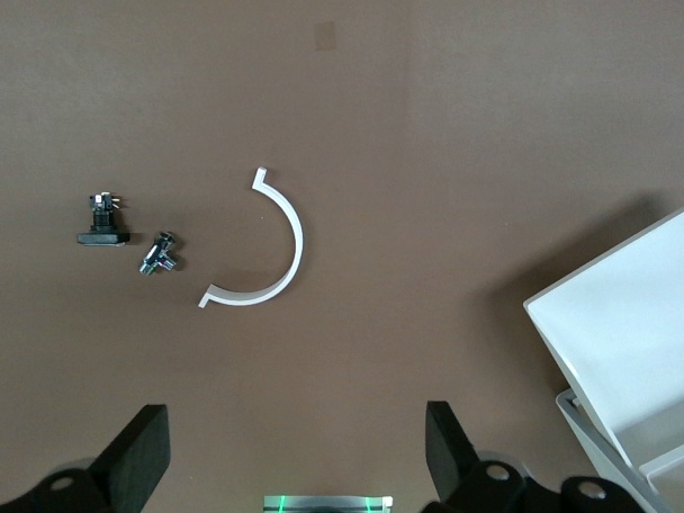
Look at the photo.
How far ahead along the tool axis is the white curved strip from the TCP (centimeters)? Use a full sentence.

The white curved strip lies ahead of the gripper tips, along the gripper axis, by 39.9 centimeters.

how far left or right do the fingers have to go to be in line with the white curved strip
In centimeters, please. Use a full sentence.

To line the gripper up with the white curved strip, it needs to move 13.3 centimeters to the left.

